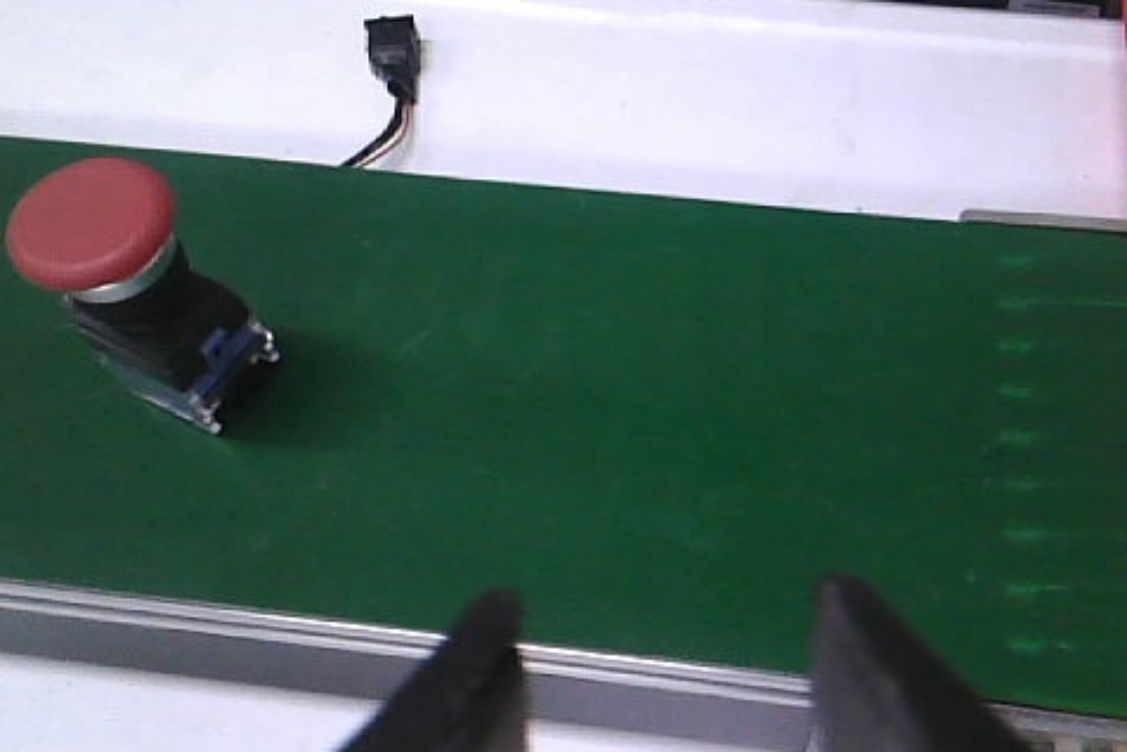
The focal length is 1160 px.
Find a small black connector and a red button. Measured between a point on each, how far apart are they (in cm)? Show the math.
Small black connector: pixel (391, 34), depth: about 48.5 cm
Red button: pixel (90, 223), depth: about 27.0 cm
Difference in the image plane: about 10.5 cm
Depth difference = 48.5 - 27.0 = 21.5 cm
Distance = sqrt(difference in the image plane^2 + depth difference^2) = sqrt(10.5^2 + 21.5^2) = 23.9 cm
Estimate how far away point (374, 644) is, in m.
0.299
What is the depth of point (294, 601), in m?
0.301
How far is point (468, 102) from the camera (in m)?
0.483
